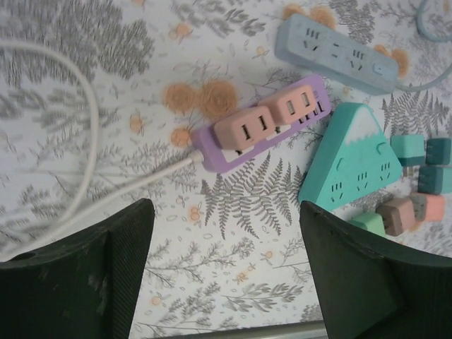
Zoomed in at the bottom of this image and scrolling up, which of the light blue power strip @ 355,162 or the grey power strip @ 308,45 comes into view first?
the light blue power strip
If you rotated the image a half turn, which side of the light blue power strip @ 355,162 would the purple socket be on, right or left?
right
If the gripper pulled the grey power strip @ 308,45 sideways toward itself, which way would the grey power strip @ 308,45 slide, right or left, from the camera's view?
left
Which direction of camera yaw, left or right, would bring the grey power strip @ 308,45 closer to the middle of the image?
right
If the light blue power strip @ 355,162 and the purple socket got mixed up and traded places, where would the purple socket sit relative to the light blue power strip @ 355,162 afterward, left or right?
right
